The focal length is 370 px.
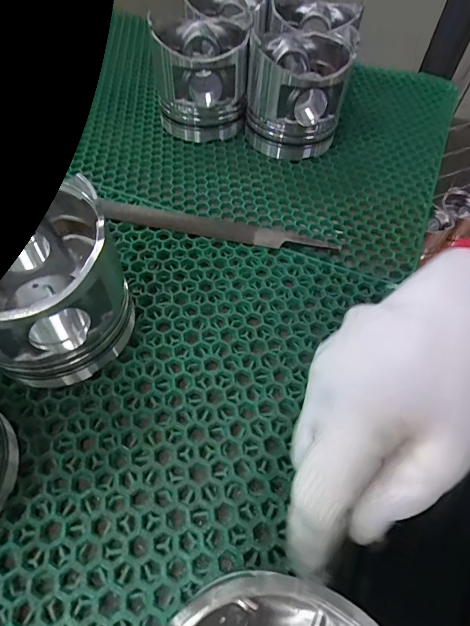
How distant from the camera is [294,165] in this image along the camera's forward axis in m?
0.357

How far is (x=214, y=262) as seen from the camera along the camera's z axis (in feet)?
0.920

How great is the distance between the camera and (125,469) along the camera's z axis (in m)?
0.197

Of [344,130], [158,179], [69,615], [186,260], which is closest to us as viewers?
[69,615]

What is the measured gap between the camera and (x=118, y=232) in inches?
11.35

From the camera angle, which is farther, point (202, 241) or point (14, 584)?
point (202, 241)

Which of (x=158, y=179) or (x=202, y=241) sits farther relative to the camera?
(x=158, y=179)

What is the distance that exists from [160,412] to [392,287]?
0.603ft

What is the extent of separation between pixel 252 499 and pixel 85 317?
12.7 cm

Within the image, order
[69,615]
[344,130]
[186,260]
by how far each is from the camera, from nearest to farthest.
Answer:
[69,615] → [186,260] → [344,130]

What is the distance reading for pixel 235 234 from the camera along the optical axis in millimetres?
291

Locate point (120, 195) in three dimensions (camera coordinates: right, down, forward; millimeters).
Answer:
(-97, -100, 313)

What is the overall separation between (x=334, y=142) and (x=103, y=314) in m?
0.309

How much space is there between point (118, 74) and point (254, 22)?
0.547 ft

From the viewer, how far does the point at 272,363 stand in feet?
0.781

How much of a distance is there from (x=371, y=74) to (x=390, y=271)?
0.329m

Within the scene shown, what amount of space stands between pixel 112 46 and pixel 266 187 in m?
0.309

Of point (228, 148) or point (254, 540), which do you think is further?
point (228, 148)

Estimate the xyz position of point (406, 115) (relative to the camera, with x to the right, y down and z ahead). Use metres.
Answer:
(0.193, -0.222, 0.417)

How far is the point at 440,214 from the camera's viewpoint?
815mm

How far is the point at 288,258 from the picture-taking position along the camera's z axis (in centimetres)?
28.4

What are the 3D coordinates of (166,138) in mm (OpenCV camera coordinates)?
(-68, -174, 370)

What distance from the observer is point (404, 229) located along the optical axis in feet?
1.042
